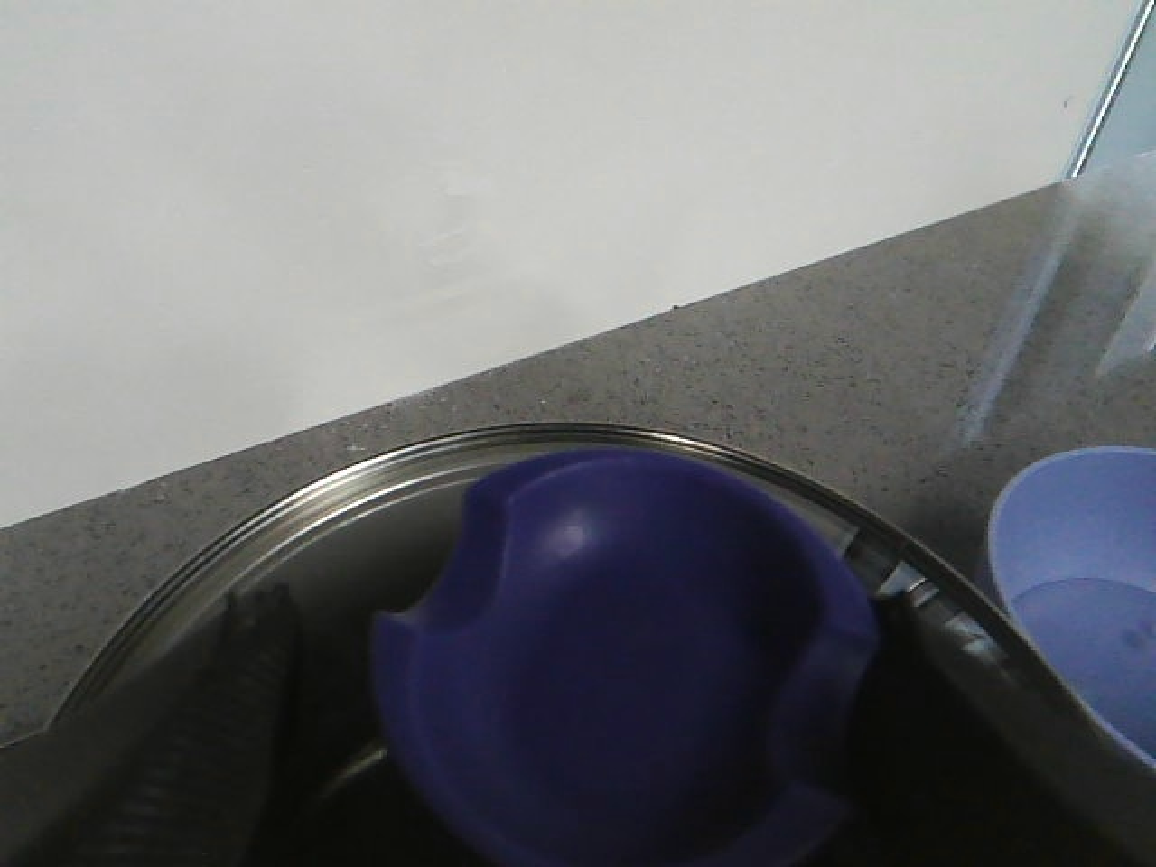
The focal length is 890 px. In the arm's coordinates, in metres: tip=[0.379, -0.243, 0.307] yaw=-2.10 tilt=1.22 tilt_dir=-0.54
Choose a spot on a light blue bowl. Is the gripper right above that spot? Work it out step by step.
Light blue bowl: at (1070, 564)
Where the gripper would land: (575, 650)
Error right in the picture ≈ 0.197 m
Error up in the picture ≈ 0.149 m
Picture right, in the arm's axes = (cos(yaw), sin(yaw)) = (cos(-2.10), sin(-2.10)) = (-0.505, -0.863)
Picture up, in the arm's axes = (-sin(yaw), cos(yaw)) = (0.863, -0.505)
Move = error right × picture right + error up × picture up = 0.197 × (-0.505, -0.863) + 0.149 × (0.863, -0.505) = (0.029, -0.245) m
New position = tip + move = (0.379, -0.243) + (0.029, -0.245) = (0.408, -0.488) m
Length of the move = √(0.029² + (-0.245)²) = 0.247 m
Lined up (within 0.02 m)? 0.247 ≥ 0.02, so no
